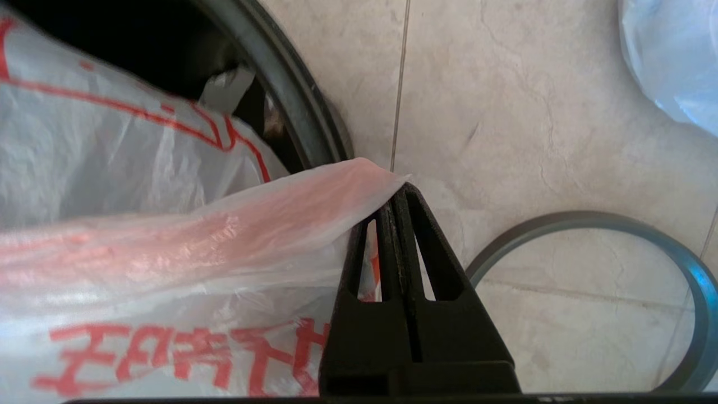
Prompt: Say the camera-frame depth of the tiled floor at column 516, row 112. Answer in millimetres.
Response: That's 337 millimetres.

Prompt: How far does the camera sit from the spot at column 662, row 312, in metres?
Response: I'd say 0.355 metres.

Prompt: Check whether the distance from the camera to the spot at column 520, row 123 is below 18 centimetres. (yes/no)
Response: no

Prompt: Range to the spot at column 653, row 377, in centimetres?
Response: 37.5 centimetres or so.

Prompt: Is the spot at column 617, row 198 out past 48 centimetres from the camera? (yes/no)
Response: no

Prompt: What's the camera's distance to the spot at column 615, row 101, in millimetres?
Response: Roughly 317 millimetres from the viewpoint.

